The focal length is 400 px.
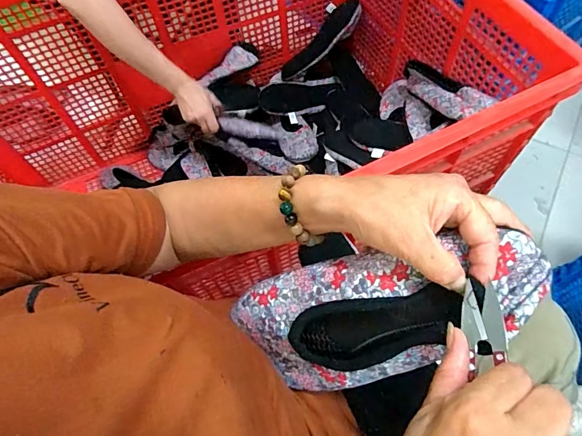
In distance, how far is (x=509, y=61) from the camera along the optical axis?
68.0 cm

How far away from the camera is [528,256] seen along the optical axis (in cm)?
26.2

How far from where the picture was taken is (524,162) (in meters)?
1.13

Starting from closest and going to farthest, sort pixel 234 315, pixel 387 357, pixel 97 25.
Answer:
1. pixel 387 357
2. pixel 234 315
3. pixel 97 25

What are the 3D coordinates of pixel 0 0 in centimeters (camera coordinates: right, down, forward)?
(-52.1, -38.9, 72.2)

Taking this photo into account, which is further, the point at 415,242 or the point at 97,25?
the point at 97,25

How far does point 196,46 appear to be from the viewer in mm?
988

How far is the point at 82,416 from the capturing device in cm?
20.8

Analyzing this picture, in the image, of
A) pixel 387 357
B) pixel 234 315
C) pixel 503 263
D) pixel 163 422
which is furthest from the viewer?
pixel 234 315

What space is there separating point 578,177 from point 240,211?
3.740ft

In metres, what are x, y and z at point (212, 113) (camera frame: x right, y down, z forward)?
(-0.160, -0.215, 0.829)

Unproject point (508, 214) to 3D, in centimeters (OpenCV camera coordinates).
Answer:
(15.0, -0.3, 27.8)

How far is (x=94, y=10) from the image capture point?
0.71 metres

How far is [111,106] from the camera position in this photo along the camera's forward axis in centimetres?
102.5

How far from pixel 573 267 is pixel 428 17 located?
635 millimetres

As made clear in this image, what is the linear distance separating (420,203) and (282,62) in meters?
0.98

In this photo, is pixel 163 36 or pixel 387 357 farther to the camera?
pixel 163 36

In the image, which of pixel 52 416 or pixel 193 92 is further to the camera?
pixel 193 92

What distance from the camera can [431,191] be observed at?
25.3 cm

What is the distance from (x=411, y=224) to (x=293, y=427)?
0.633 ft

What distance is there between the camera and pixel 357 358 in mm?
313

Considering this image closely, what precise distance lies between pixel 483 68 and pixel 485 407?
690 millimetres

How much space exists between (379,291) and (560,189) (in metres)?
1.05
